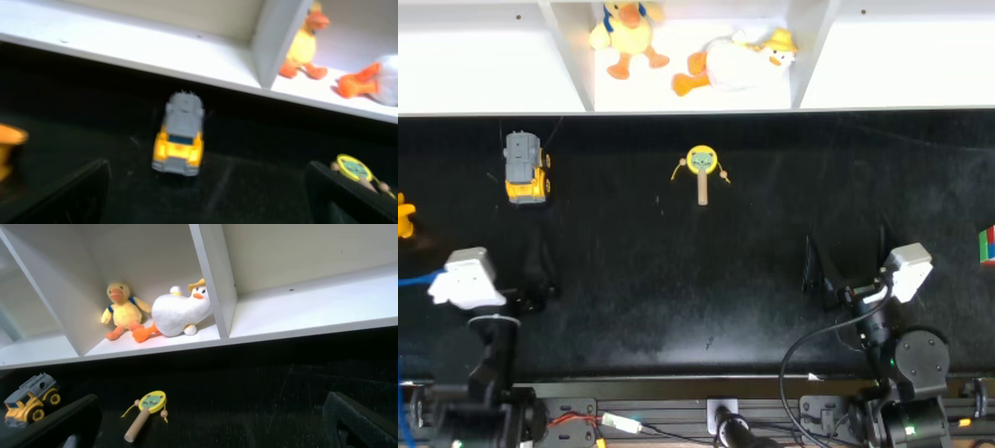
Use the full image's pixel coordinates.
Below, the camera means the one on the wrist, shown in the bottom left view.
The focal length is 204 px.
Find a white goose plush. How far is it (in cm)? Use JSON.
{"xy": [180, 311], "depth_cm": 34.5}
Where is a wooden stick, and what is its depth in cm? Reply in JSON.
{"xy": [145, 411], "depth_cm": 32.8}
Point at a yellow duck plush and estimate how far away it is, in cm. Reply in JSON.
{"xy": [124, 311], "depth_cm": 47.1}
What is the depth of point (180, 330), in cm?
36.5
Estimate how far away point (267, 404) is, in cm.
29.3
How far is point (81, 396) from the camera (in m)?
0.461
